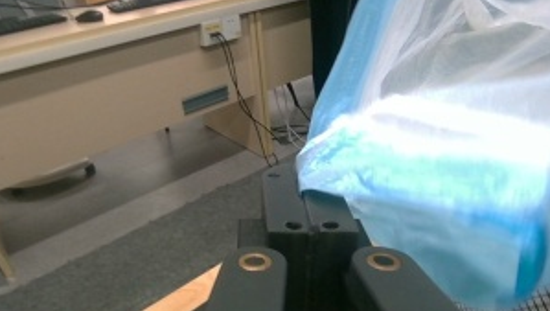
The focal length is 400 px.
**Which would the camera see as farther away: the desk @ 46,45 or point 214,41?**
It's point 214,41.

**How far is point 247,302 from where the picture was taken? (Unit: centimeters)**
6.0 centimeters, roughly.

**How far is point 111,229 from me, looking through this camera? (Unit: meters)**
It's roughly 1.510 meters from the lens.

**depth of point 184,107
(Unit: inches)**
That's 61.7 inches.

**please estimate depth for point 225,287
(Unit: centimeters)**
6.3 centimeters or so.

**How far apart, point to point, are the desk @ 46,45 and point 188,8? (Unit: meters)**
Looks like 0.503 meters.

